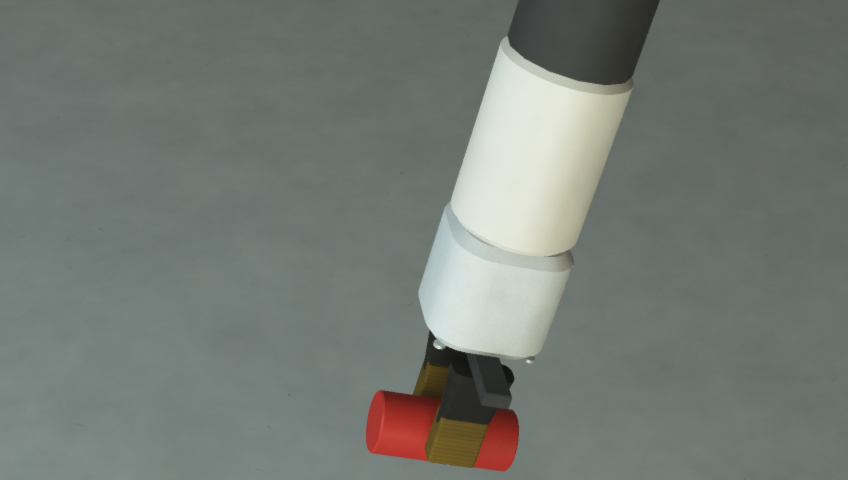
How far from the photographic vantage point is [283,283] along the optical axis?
1143 millimetres

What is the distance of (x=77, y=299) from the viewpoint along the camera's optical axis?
111.7cm

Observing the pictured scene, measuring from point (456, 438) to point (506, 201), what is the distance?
0.349 feet

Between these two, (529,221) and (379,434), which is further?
(379,434)

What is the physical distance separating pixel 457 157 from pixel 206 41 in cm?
29.5

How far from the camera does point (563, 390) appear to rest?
41.49 inches

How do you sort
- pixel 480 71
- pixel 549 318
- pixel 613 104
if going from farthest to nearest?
pixel 480 71 > pixel 549 318 > pixel 613 104

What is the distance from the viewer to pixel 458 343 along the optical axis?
0.617 metres

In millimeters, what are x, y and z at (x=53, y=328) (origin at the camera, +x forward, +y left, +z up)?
(1088, 250, -60)

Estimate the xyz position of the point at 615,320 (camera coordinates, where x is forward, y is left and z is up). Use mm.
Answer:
(1122, -133, -56)

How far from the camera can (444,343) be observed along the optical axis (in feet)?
2.043

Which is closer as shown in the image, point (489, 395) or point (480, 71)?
point (489, 395)

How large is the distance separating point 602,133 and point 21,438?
1.768 ft

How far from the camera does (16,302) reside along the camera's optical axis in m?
1.111

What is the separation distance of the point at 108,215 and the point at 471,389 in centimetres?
64.2

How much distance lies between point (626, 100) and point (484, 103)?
0.052 meters

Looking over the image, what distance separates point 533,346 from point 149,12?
0.962 m

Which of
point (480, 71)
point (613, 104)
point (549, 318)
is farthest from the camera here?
point (480, 71)

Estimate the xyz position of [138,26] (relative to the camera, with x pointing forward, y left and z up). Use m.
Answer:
(1.477, 0.262, 0.196)

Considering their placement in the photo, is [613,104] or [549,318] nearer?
[613,104]

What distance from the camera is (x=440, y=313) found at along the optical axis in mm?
617

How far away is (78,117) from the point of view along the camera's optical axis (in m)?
1.331

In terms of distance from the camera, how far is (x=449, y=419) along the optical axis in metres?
0.635
